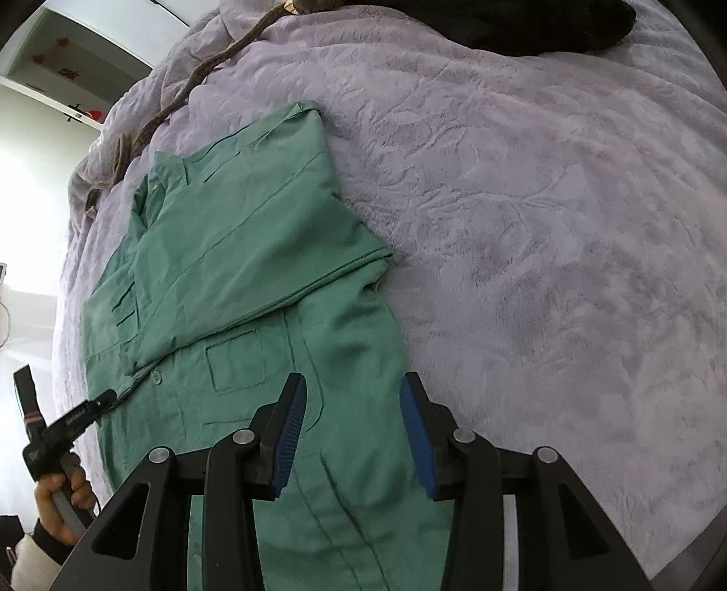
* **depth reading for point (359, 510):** 5 inches
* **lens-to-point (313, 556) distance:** 5 inches
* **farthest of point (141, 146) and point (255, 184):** Point (141, 146)
